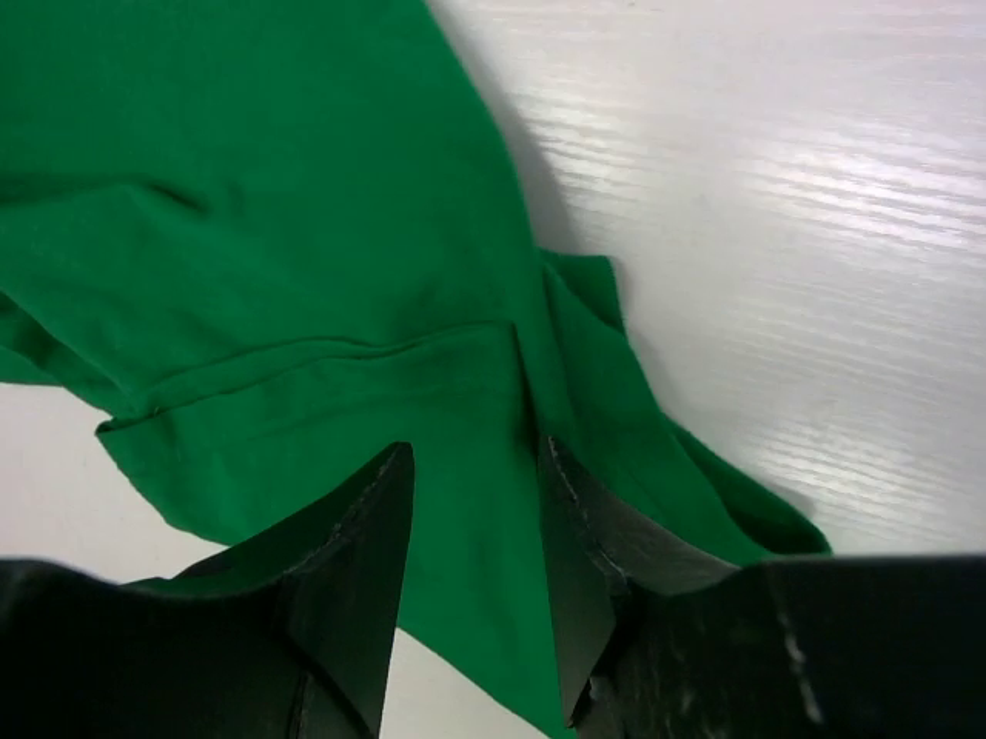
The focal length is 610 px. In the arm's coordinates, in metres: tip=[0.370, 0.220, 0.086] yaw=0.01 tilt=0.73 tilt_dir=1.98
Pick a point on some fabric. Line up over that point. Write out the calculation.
Fabric: at (271, 257)
Going straight down, the gripper lands at: (527, 407)
Gap right in the image ≈ -0.085 m
Gap up in the image ≈ 0.047 m
Image right, in the arm's axes = (cos(yaw), sin(yaw)) = (cos(0.01), sin(0.01)) = (1.000, 0.010)
Image up, in the arm's axes = (-sin(yaw), cos(yaw)) = (-0.010, 1.000)
Move = gap right × image right + gap up × image up = -0.085 × (1.000, 0.010) + 0.047 × (-0.010, 1.000) = (-0.085, 0.046) m
Goal = tip + move = (0.370, 0.220) + (-0.085, 0.046) = (0.285, 0.266) m
Distance to move = √((-0.085)² + 0.046²) = 0.097 m
Lined up already (within 0.02 m)? 0.097 ≥ 0.02, so no
